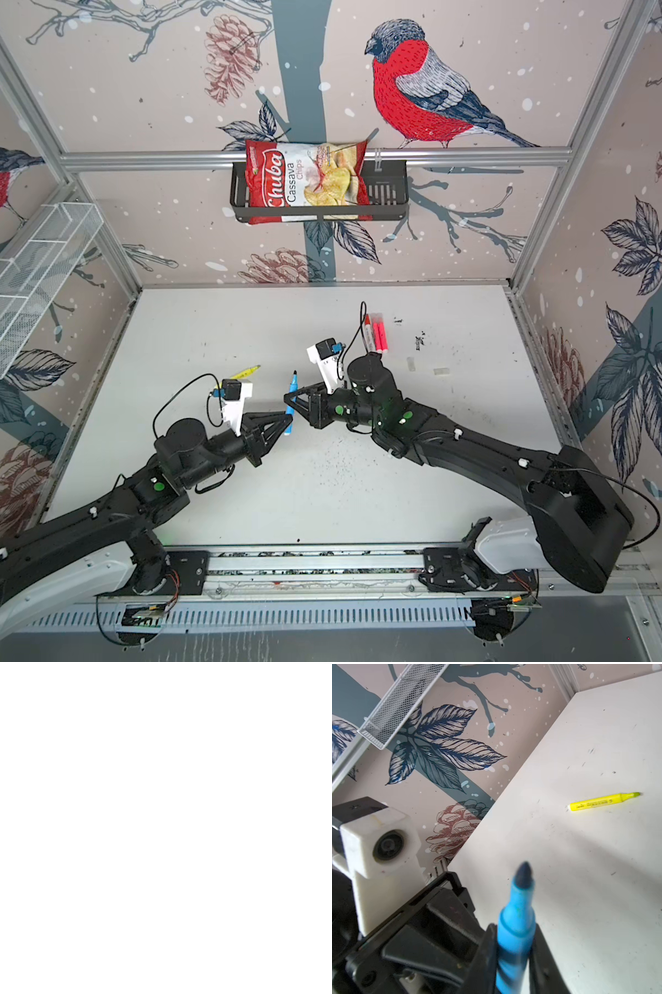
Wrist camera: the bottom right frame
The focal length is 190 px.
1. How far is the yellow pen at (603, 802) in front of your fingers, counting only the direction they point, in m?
0.26m
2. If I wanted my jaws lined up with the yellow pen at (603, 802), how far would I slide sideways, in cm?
17cm to the right
